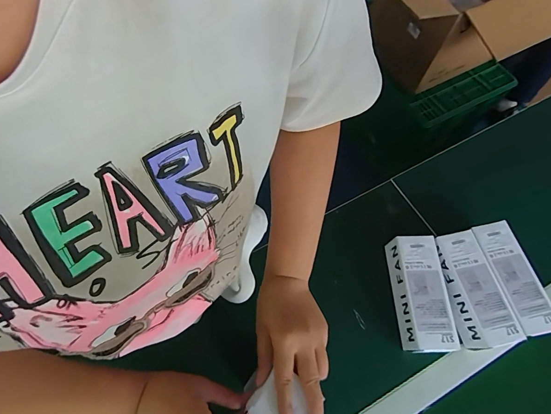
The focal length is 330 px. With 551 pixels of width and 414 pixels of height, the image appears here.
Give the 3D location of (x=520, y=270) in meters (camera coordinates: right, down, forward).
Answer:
(0.382, 0.100, 0.546)

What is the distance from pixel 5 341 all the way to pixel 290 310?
265mm

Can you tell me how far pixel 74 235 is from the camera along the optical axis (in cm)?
17.1

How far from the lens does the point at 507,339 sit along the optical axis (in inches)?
19.77

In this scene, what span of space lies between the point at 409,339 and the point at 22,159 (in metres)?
0.542

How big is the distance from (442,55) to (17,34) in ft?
4.021

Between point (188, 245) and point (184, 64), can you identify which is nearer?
point (184, 64)

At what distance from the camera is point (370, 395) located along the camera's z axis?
20.17 inches

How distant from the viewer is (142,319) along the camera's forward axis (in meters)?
0.245

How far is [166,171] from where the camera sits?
0.574ft

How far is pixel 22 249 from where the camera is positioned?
15.3 centimetres

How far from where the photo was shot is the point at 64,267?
0.167 metres

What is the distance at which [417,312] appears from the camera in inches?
19.96

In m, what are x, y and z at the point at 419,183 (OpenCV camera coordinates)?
(0.530, -0.089, 1.259)

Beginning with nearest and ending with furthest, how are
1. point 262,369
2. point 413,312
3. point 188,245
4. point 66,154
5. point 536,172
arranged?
point 66,154, point 188,245, point 262,369, point 413,312, point 536,172

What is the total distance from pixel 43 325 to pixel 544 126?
1.163 m

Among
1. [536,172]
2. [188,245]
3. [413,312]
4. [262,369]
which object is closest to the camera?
[188,245]

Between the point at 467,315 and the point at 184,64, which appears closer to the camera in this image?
the point at 184,64

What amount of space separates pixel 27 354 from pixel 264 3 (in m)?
0.372

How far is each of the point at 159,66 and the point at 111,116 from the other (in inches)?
1.43

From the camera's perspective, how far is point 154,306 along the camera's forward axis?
0.786 feet

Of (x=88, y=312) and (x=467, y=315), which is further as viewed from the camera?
(x=467, y=315)

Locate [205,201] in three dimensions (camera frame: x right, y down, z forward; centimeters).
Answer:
(-4.3, -0.3, 19.5)
